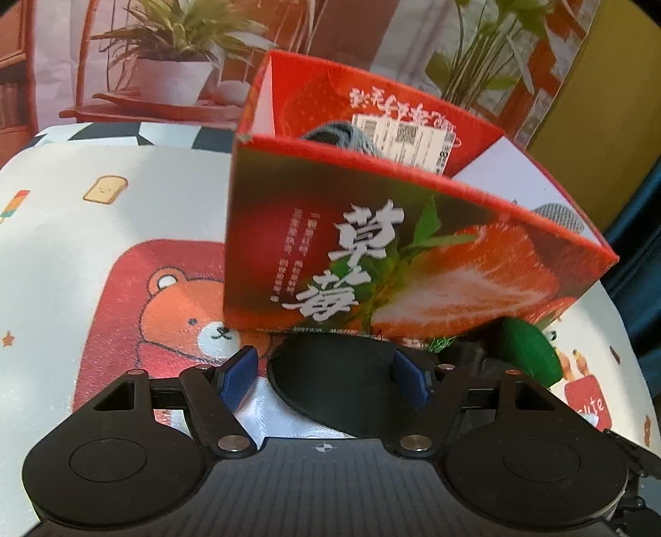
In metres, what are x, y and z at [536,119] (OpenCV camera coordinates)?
(0.442, -0.329, 0.470)

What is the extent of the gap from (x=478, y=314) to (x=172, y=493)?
0.211 m

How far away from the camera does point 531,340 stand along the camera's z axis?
0.192 metres

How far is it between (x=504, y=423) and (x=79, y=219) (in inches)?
11.85

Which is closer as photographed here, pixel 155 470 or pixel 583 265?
pixel 155 470

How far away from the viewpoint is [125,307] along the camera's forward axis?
0.558 ft

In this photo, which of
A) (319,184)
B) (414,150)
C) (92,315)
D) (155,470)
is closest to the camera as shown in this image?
(155,470)

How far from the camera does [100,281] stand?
0.570ft

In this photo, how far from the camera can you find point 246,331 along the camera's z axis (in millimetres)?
188

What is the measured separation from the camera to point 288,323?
18.4 centimetres

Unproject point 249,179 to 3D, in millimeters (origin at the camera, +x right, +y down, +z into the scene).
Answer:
(-28, -36, 107)

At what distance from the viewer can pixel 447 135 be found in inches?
12.32

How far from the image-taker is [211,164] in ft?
0.963

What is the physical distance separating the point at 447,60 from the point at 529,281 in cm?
43.9

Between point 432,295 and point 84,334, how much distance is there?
8.62 inches

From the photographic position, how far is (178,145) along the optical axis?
30.6 centimetres

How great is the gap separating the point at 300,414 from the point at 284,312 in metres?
0.058

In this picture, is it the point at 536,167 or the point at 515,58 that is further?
the point at 515,58

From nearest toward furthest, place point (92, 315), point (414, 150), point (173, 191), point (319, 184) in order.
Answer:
point (319, 184), point (92, 315), point (173, 191), point (414, 150)

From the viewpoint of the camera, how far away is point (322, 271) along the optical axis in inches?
5.88

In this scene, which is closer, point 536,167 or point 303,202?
point 303,202

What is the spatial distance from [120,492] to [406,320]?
183 millimetres

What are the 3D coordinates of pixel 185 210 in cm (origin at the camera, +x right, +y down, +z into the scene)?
(-12.0, -5.7, 24.0)
